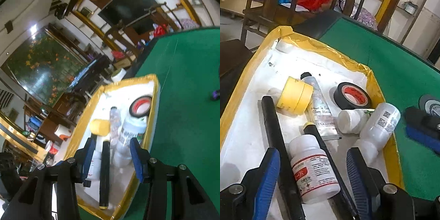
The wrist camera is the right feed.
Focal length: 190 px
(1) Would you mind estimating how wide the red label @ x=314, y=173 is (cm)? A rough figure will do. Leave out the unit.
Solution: 3
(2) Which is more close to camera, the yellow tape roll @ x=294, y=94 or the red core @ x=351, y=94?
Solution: yellow tape roll
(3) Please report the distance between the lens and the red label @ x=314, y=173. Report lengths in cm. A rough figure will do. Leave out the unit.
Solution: 14
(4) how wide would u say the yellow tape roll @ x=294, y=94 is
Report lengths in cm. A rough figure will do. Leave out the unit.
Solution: 3
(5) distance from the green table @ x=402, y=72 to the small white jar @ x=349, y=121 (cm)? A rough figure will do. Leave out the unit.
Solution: 34
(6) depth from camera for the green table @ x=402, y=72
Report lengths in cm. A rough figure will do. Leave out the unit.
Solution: 47
